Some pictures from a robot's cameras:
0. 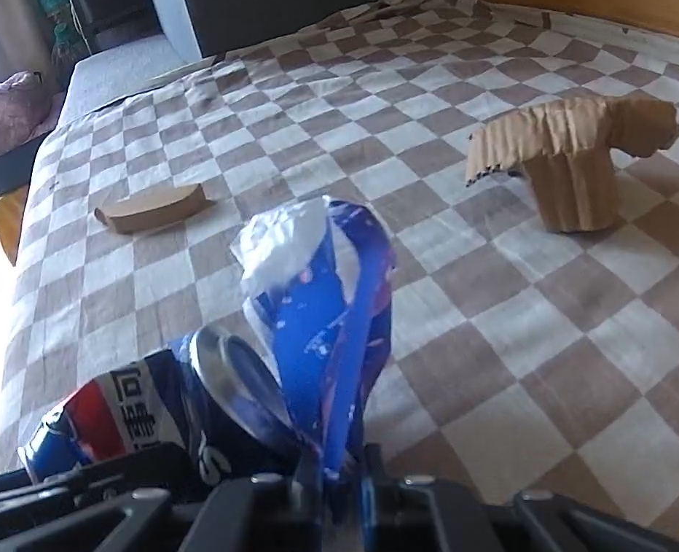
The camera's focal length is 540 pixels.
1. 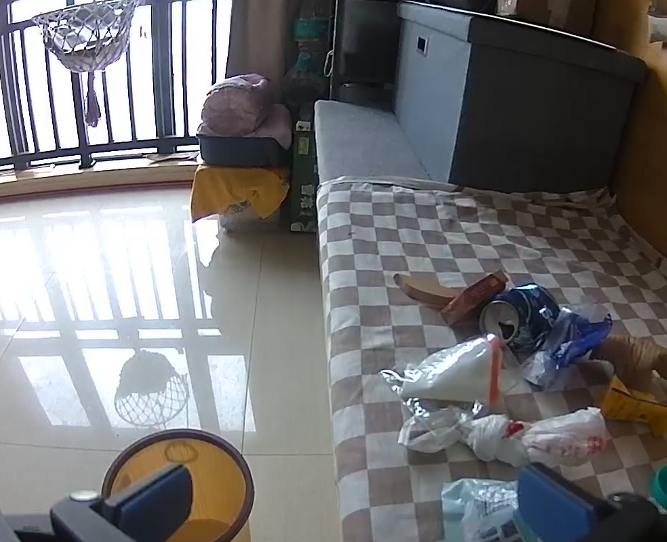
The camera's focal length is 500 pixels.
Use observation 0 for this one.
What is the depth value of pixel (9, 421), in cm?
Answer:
24.8
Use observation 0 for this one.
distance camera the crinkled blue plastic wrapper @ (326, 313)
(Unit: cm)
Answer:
13.3
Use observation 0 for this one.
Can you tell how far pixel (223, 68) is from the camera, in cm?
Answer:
62.2
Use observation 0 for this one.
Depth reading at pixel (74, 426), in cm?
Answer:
16.6
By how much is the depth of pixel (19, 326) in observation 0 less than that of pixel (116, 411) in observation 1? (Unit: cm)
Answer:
84.5
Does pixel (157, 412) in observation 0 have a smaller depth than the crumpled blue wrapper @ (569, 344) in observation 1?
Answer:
yes
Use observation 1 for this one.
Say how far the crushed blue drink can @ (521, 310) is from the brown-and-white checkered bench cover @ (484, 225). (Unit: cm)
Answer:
31.9
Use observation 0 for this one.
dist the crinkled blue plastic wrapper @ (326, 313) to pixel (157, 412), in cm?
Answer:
8.5
